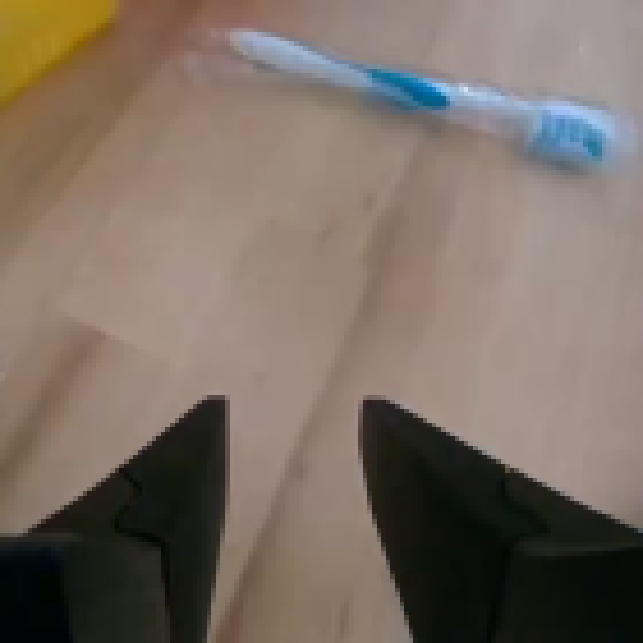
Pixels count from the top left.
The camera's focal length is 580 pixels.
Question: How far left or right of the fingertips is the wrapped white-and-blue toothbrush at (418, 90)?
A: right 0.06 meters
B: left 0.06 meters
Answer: A

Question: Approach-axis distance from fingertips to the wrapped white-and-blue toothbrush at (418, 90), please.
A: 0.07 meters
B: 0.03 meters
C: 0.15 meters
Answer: C

